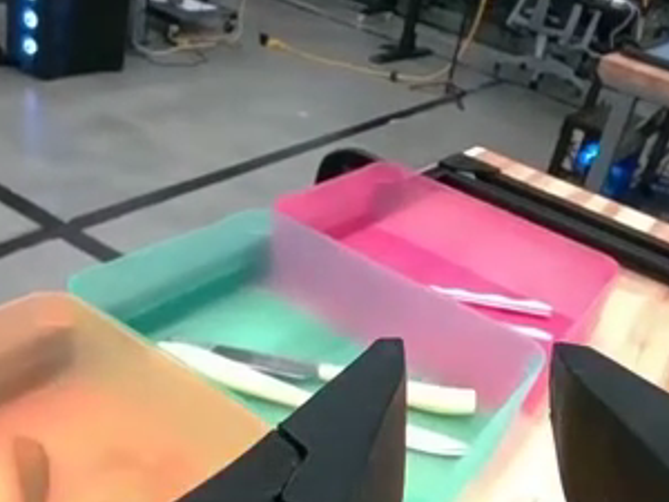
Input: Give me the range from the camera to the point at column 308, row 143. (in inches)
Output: approx. 120.6 inches
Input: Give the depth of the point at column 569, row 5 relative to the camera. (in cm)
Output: approx. 379.1 centimetres
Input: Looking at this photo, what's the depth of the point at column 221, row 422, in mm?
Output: approx. 374 millimetres
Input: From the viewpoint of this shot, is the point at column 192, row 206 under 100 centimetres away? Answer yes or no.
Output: no
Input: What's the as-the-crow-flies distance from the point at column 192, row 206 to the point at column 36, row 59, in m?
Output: approx. 1.216 metres
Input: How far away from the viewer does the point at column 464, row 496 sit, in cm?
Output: approx. 42.8 centimetres
